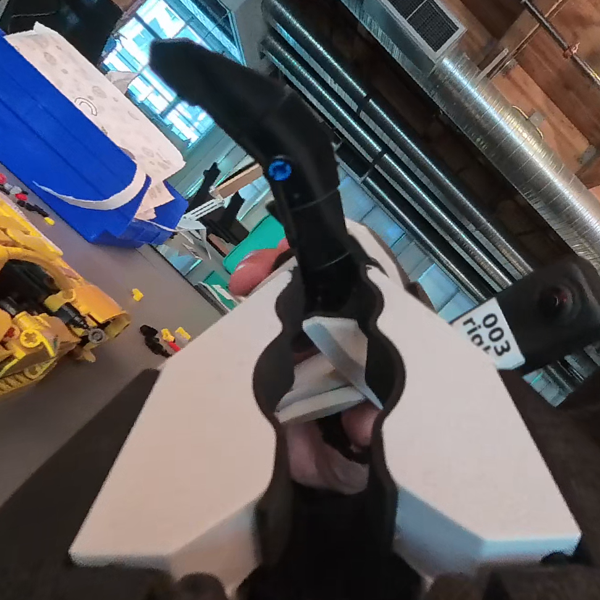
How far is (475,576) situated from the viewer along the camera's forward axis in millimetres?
60

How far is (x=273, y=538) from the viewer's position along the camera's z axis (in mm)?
72

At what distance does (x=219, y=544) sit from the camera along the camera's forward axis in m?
0.066

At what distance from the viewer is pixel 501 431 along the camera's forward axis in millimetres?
78

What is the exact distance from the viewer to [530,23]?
10.584ft

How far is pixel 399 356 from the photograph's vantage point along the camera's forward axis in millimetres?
97

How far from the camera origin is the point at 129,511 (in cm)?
7.0

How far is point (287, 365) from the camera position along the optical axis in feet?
0.342

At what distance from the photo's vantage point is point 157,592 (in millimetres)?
60
